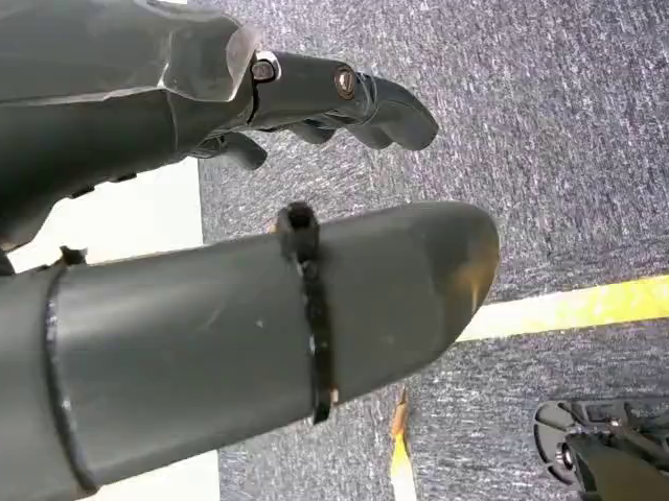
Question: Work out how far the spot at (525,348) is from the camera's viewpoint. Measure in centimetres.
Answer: 55.1 centimetres

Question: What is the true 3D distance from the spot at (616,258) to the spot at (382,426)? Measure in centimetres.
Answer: 41.3 centimetres

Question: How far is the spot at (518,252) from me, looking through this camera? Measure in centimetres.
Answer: 56.0 centimetres

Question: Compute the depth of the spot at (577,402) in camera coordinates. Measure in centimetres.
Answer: 50.1 centimetres

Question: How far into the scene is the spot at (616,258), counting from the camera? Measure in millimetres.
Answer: 486 millimetres

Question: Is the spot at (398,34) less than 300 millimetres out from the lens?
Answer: Nope

